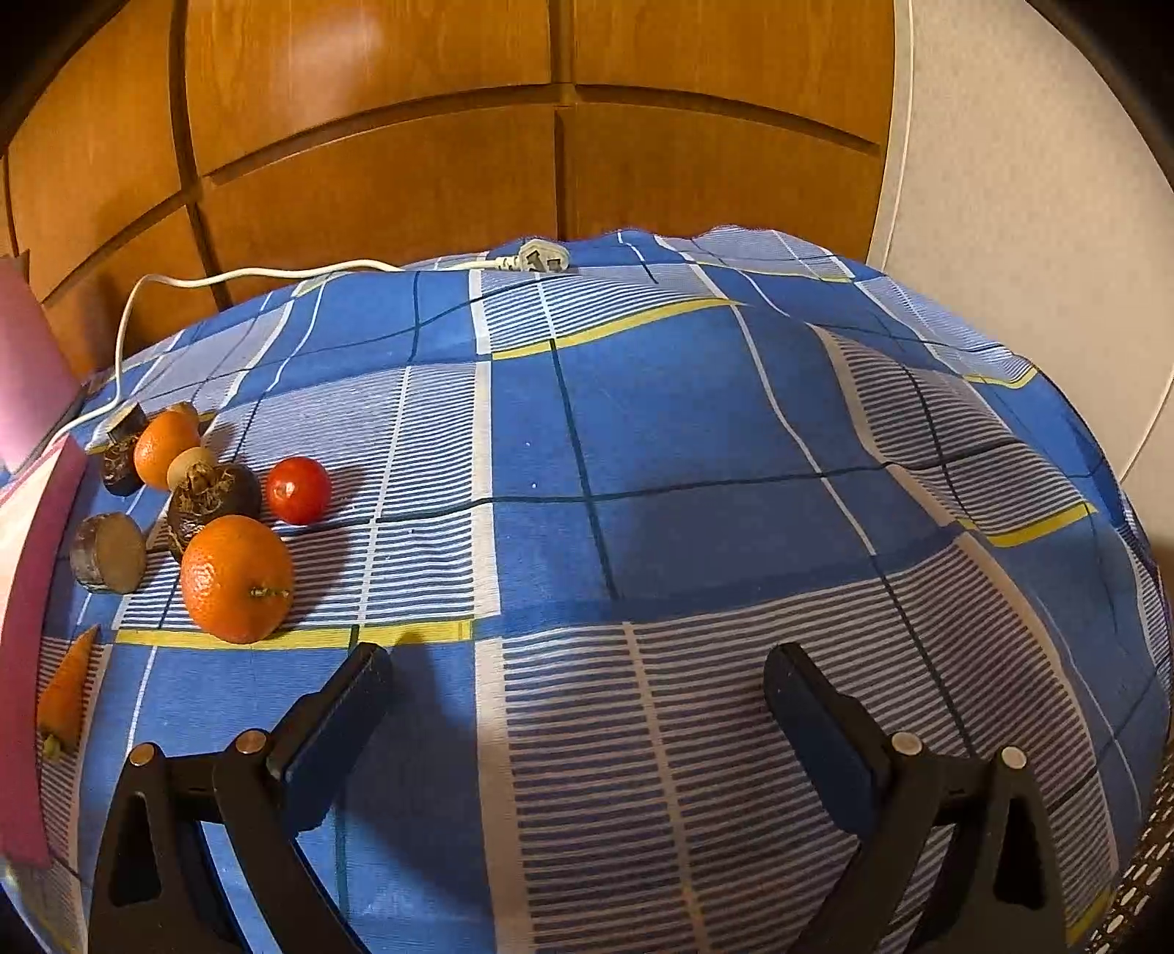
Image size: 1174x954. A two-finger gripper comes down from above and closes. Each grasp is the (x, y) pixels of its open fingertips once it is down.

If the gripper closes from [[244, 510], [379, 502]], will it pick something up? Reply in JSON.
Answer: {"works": false, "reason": "blocked"}

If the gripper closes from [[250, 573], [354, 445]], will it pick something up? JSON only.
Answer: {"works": false, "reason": "blocked"}

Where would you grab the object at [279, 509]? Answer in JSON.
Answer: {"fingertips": [[266, 509], [350, 496]]}

